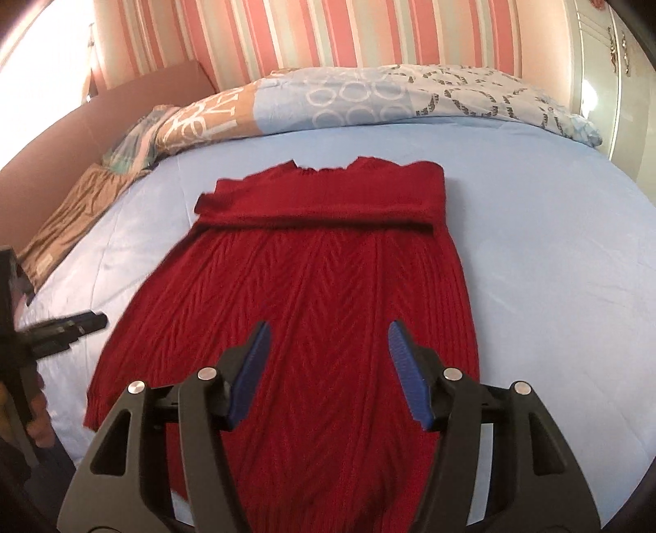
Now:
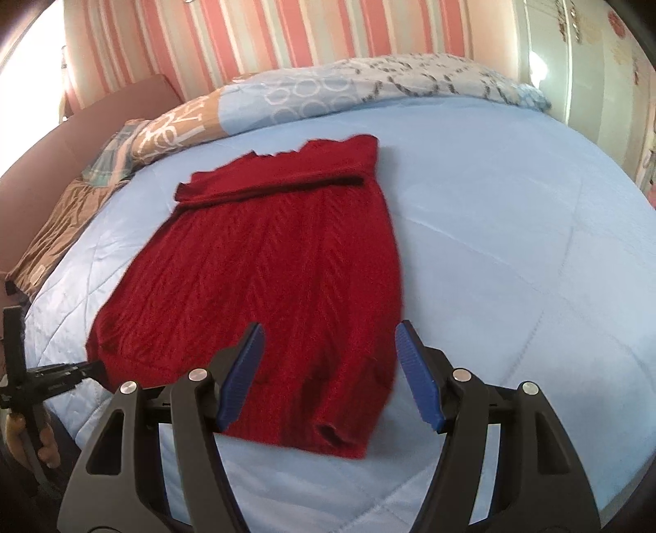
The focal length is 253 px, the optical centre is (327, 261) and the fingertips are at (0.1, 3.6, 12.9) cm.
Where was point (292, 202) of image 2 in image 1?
[343, 245]
